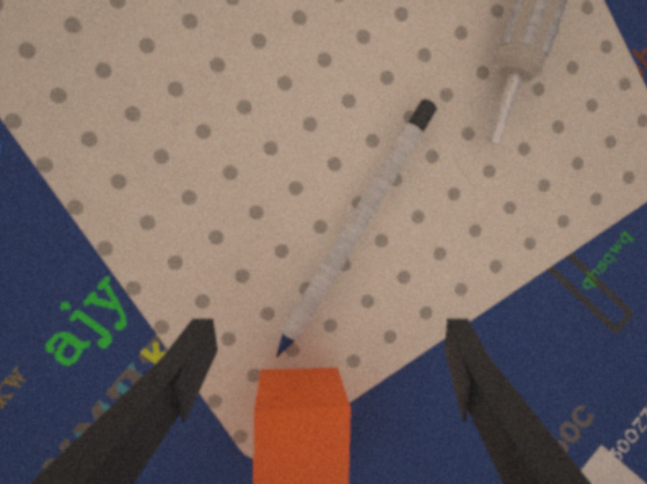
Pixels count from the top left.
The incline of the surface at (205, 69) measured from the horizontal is 0°.
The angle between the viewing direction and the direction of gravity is 6°.
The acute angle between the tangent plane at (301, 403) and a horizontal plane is 88°.
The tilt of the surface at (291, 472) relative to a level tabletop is 0°.
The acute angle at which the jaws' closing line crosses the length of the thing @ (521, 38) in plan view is 71°.
